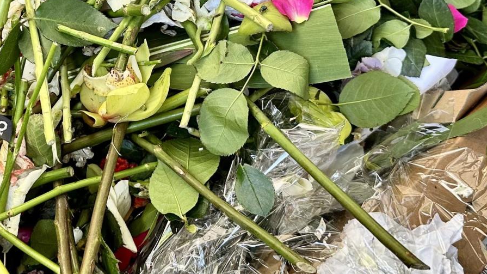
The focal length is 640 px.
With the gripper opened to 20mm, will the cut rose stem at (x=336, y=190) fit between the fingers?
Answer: yes
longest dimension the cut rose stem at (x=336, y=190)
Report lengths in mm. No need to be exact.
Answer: 204mm
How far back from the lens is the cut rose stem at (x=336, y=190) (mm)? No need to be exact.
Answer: 535mm
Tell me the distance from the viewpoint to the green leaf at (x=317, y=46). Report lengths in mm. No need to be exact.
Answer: 591mm
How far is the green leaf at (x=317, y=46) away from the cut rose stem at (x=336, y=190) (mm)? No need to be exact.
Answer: 132mm
